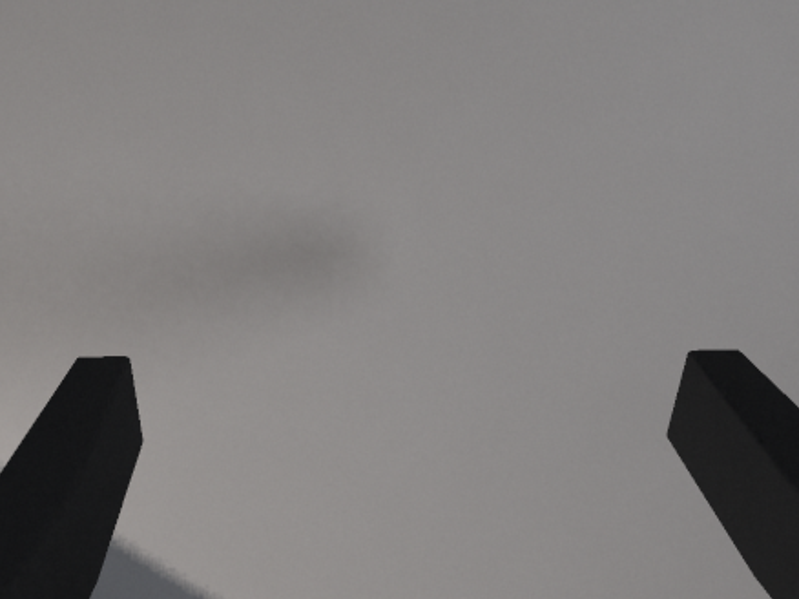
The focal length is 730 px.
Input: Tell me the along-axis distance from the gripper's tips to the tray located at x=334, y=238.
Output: 0.053 m
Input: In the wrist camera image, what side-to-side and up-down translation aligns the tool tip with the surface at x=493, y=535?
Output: Right 0.028 m, down 0.075 m
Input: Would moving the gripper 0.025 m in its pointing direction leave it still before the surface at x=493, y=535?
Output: Yes
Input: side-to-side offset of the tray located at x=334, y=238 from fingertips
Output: Left 0.009 m
